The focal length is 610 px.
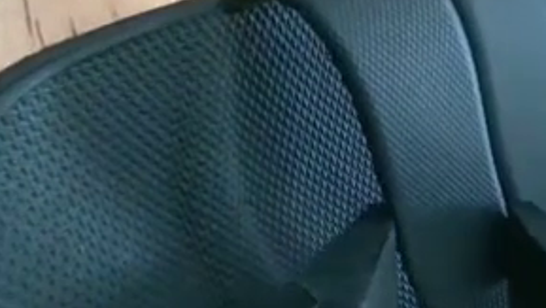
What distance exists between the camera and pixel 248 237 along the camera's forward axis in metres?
0.10

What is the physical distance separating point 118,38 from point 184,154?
0.02m

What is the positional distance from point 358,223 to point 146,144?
0.03 m

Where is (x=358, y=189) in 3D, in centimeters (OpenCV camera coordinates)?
(1.4, 0.6, 10.1)

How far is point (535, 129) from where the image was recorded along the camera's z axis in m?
0.11

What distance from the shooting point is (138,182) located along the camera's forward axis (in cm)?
9.5

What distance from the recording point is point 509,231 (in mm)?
95

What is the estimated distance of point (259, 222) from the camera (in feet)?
0.33

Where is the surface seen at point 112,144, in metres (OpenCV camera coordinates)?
(-0.022, -0.002, 0.095)

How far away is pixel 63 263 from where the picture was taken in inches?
3.56

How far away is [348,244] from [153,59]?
0.135ft

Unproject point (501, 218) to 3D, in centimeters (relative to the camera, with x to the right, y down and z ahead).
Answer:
(4.1, 1.2, 10.5)

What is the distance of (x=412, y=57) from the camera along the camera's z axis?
4.01 inches

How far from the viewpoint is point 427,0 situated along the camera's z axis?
4.12 inches

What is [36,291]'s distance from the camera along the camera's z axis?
8.9cm

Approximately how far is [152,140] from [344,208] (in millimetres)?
32

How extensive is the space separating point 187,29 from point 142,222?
0.100ft
